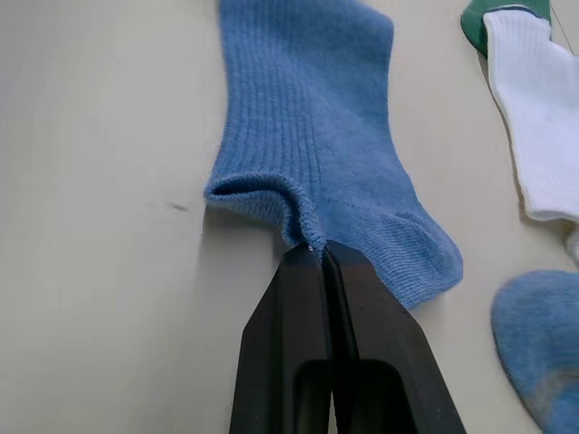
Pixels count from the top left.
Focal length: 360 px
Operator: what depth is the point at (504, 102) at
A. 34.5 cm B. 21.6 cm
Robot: B
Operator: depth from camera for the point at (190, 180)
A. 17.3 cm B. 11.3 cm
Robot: B
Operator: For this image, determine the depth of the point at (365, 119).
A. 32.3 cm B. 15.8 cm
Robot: B
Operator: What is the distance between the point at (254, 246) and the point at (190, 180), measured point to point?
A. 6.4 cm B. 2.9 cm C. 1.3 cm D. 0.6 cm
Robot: B
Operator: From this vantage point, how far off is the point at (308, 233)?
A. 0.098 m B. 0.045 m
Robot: A
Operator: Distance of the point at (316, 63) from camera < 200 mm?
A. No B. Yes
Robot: B
